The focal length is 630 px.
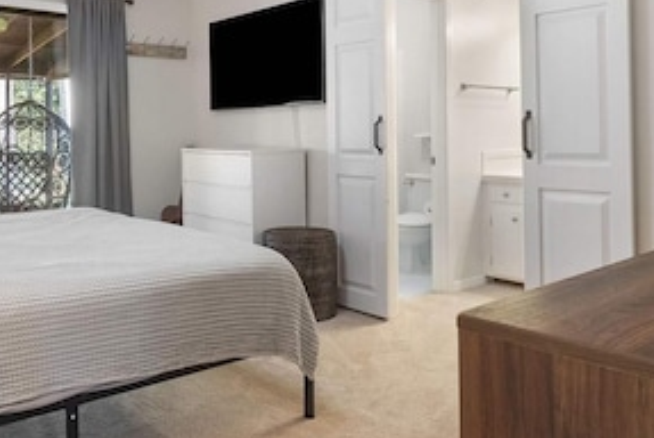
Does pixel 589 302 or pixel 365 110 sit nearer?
pixel 589 302

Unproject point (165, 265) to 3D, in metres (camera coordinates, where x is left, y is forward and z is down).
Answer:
(0.57, 2.20, 0.16)

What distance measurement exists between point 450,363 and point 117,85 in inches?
113

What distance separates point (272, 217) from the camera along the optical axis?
4.22m

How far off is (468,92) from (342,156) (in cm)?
127

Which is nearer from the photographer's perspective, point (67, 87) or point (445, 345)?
point (445, 345)

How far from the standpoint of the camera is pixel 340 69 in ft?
13.3

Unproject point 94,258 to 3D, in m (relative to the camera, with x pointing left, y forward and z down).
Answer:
(0.86, 2.24, 0.15)

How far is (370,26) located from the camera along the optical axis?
384 centimetres

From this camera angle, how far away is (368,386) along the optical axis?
3.02m

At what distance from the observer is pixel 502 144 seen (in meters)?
5.15

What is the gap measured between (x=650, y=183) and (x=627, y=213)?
0.52ft

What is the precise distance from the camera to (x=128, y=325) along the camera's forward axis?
1.98 meters

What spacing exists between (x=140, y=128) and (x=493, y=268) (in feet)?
9.26

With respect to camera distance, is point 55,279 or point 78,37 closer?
point 55,279

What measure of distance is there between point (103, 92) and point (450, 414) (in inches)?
122

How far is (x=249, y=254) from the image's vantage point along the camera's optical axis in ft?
8.06

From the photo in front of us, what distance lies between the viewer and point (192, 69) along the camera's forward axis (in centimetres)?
506

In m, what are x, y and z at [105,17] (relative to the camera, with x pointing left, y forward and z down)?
(1.64, 4.34, -1.50)

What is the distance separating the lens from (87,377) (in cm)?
188

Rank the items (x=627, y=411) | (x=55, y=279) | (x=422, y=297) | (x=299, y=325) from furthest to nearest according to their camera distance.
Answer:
(x=422, y=297) → (x=299, y=325) → (x=55, y=279) → (x=627, y=411)

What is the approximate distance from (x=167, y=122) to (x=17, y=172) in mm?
1253

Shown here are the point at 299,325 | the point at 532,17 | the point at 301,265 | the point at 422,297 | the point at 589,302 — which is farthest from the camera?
the point at 422,297
